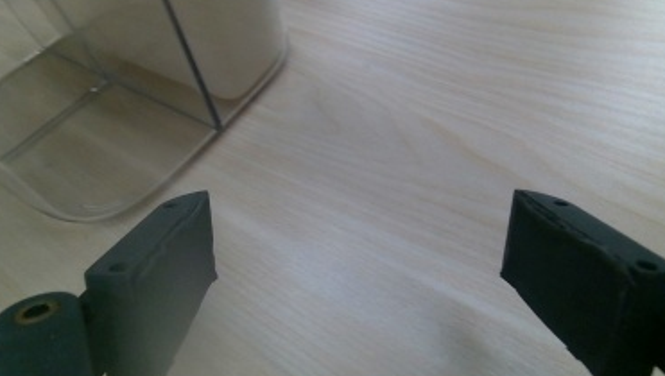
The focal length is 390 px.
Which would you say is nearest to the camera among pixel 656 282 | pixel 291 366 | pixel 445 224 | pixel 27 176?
pixel 656 282

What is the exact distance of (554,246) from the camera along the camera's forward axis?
0.263ft

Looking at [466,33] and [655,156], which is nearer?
[655,156]

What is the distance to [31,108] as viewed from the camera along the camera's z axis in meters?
0.209

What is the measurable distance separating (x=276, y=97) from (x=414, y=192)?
0.087 meters

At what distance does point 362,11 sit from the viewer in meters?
0.236

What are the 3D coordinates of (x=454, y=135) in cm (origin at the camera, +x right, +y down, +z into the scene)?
(5.4, -2.4, 17.5)

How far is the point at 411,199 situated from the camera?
0.518 feet

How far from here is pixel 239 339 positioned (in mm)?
131

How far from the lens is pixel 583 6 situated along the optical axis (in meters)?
0.222

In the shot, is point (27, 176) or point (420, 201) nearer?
point (420, 201)

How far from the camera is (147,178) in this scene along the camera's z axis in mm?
174

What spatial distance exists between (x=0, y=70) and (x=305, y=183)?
0.694 ft

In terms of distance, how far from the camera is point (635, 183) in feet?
0.506

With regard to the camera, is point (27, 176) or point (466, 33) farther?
point (466, 33)

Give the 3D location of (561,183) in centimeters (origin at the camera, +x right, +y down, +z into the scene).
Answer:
(9.2, -0.2, 15.7)

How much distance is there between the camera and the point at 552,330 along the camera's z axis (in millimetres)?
83

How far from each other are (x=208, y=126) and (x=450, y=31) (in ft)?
0.466

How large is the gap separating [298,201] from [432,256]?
0.057m

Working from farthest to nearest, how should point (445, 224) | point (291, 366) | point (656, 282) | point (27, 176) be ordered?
point (27, 176)
point (445, 224)
point (291, 366)
point (656, 282)

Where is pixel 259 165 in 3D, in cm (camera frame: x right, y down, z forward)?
(-3.3, -1.0, 17.4)

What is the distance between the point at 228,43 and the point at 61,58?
135mm

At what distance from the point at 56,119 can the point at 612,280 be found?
24.2cm
